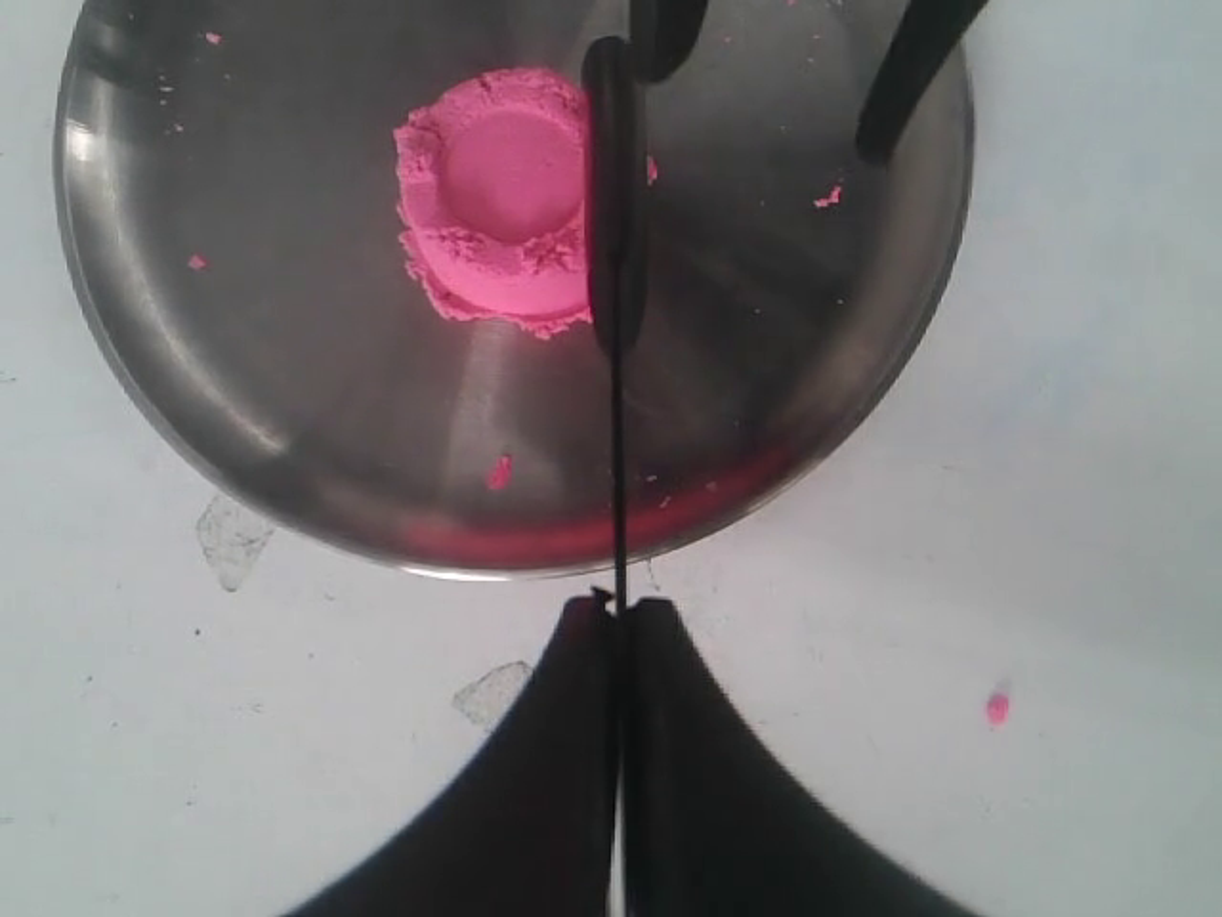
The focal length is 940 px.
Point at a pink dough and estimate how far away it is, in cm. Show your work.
Position in the image: (493, 153)
Edges: (489, 71), (494, 316)
Apparent size = √((494 - 489)² + (316 - 71)²) = 245 px
Real size ≈ 6.6 cm
Distance = focal length · real size / apparent size = 940 · 6.6 / 245 = 25.3 cm
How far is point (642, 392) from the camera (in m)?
0.267
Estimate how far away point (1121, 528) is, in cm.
25.7
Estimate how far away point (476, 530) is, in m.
0.257
